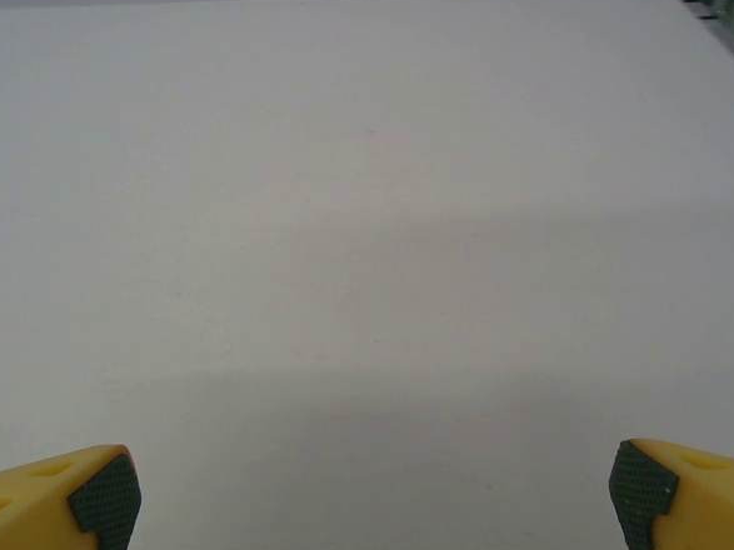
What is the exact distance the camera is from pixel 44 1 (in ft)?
1.175

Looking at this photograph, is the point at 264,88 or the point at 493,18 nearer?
the point at 264,88

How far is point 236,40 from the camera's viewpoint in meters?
0.324

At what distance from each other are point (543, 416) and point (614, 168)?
134mm

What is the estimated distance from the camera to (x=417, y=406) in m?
0.161

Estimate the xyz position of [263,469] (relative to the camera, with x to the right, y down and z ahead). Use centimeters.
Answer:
(-3.2, 6.0, 15.1)

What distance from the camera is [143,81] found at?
0.971 ft

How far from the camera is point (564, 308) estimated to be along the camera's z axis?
7.18 inches

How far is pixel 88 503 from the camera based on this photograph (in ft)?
0.260

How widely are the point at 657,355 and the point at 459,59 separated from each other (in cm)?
20.9

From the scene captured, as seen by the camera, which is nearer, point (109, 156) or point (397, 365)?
point (397, 365)

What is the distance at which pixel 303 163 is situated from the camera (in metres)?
0.242

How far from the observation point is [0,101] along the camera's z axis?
11.24 inches

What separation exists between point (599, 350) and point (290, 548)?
0.396 feet

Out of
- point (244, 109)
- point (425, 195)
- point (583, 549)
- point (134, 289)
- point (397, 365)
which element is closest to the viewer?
point (583, 549)

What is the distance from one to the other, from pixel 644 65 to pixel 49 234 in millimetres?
328

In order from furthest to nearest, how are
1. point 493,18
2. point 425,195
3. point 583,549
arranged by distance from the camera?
1. point 493,18
2. point 425,195
3. point 583,549

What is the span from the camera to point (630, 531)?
0.289 feet

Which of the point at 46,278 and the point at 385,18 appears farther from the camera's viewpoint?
the point at 385,18

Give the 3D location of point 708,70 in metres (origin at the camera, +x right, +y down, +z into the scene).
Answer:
(0.197, -0.118, 0.278)

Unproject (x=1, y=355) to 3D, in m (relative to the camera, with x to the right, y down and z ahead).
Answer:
(-0.134, 0.030, 0.179)

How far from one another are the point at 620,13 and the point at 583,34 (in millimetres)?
45

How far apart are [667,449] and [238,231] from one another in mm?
177
